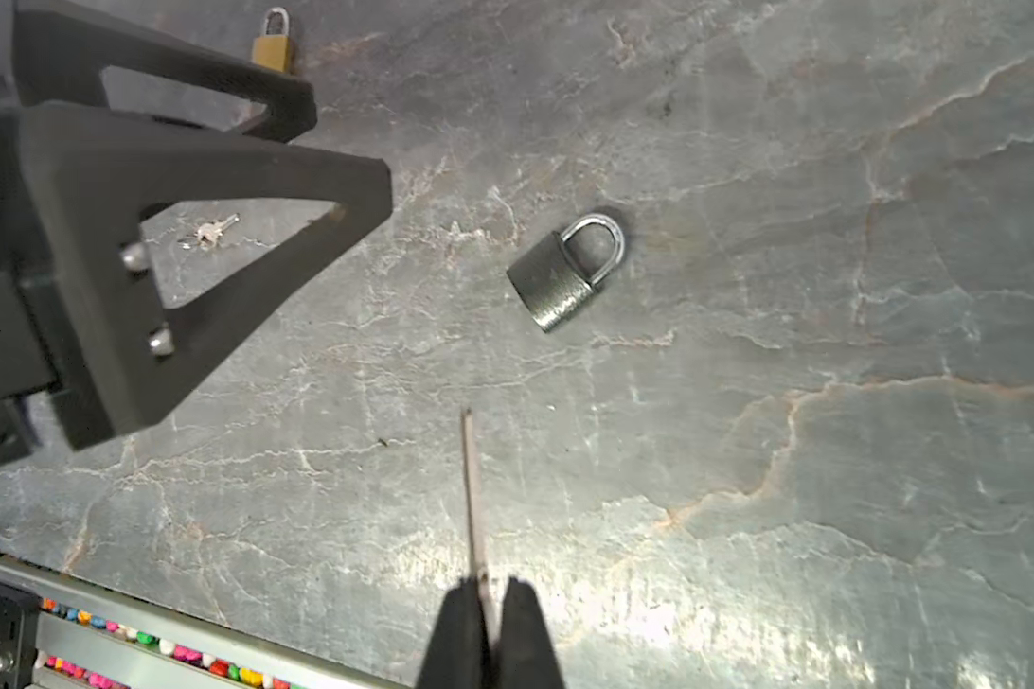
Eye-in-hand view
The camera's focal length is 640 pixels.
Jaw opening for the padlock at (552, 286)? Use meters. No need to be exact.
Something like 0.03m.
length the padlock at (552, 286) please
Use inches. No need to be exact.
I'd put the padlock at (552, 286) at 2in.
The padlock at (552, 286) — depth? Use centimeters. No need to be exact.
Looks like 28cm.
